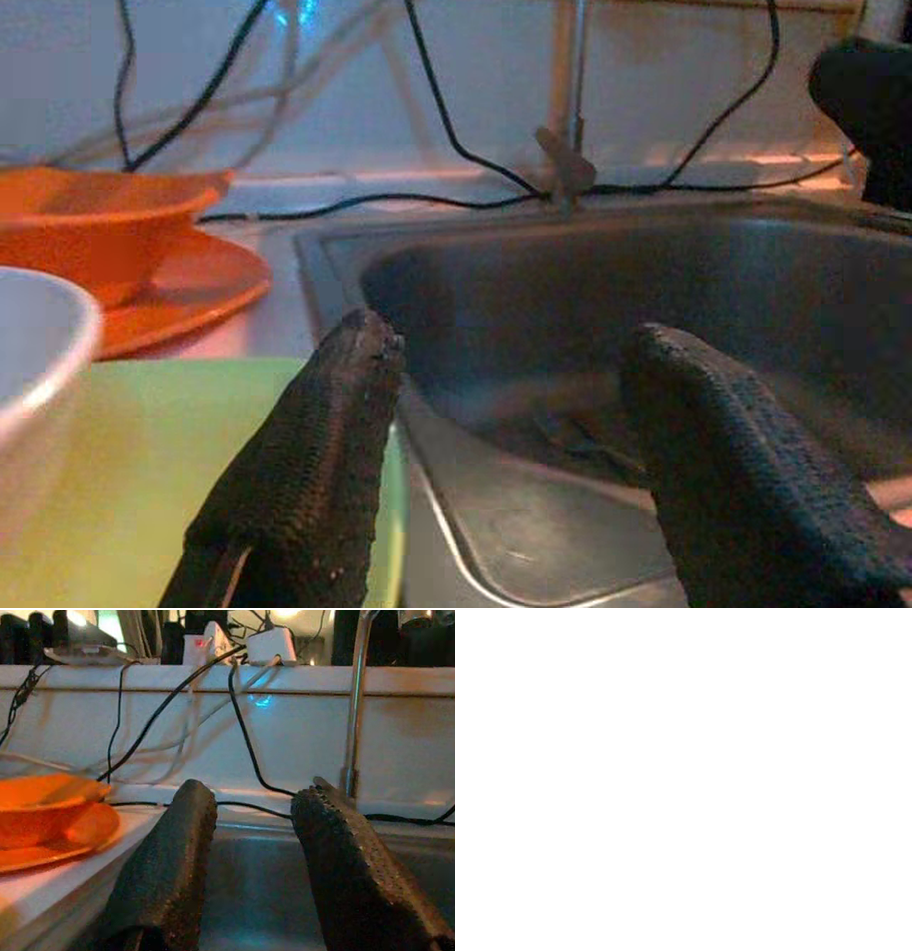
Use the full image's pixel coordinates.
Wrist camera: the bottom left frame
How far back from the faucet located at (357, 691) is point (21, 674) along the optical axis, in millimetres? 128
Need to know if point (82, 830) is further from the camera than point (349, 857). Return a boolean. true
i need the depth for point (60, 652)
Report lengths in millimetres. 478
If I'm looking through this camera, how far away is point (225, 681), in millimetres? 471
Compute the norm of the vector from the faucet located at (357, 691) to point (263, 902). Report lengths in millimetres. 315
Say the depth of point (198, 652). Report lengths in millimetres. 527
So how far is point (21, 674) from point (198, 652), in millimetres? 311
How far is point (225, 681) away from point (82, 830), in millimetres? 292
